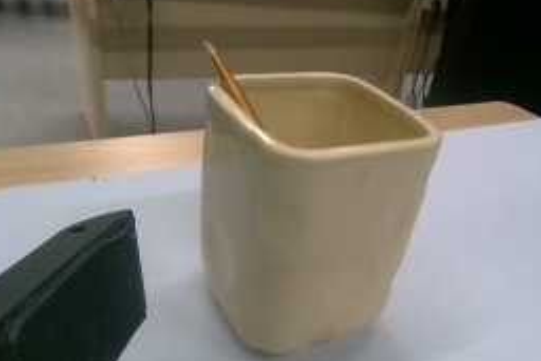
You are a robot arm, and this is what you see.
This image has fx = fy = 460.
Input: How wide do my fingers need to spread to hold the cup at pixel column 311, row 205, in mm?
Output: Approximately 97 mm.
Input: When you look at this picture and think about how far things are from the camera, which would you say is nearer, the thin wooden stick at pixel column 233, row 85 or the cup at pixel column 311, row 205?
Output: The cup.
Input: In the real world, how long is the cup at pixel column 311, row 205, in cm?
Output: Approximately 13.9 cm.
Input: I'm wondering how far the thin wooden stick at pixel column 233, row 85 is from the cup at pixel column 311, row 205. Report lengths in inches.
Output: Approximately 2.6 in.
